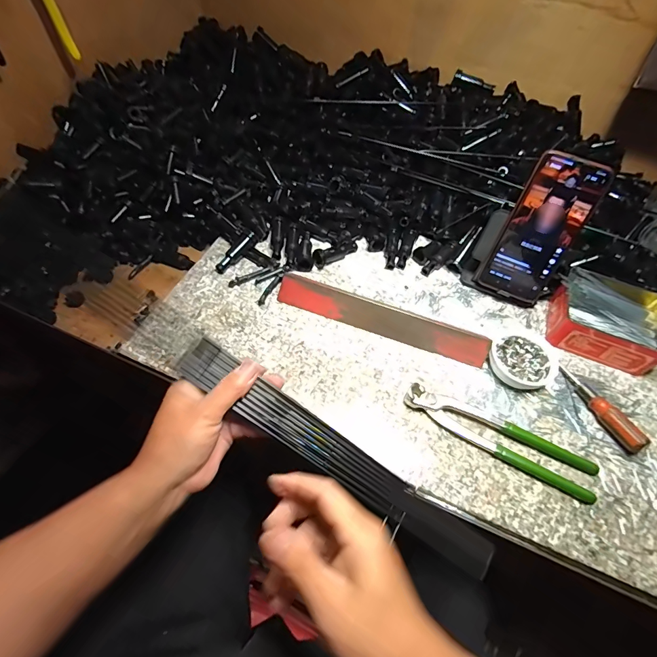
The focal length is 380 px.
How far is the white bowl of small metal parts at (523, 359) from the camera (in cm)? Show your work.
Edges: (488, 362), (559, 362)
True span across the view: about 8.3 cm
Span in the image = 559 - 488 = 71 px
Distance from the camera = focal length * true span / span in the image = 380 * 8.3 / 71 = 44.4 cm
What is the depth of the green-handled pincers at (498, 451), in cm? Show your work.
Edges: (403, 398), (595, 494)
True span across the view: about 22.2 cm
Span in the image = sqrt((595 - 403)^2 + (494 - 398)^2) = 215 px
Distance from the camera = focal length * true span / span in the image = 380 * 22.2 / 215 = 39.2 cm
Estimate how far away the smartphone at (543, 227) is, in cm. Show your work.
Edges: (584, 158), (505, 298)
True span across the view: about 19.1 cm
Span in the image = sqrt((584 - 505)^2 + (298 - 158)^2) = 161 px
Distance from the camera = focal length * true span / span in the image = 380 * 19.1 / 161 = 45.1 cm
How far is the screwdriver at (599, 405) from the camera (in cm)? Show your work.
Edges: (559, 367), (641, 449)
True span across the view: about 12.8 cm
Span in the image = sqrt((641 - 559)^2 + (449 - 367)^2) = 116 px
Distance from the camera = focal length * true span / span in the image = 380 * 12.8 / 116 = 41.9 cm
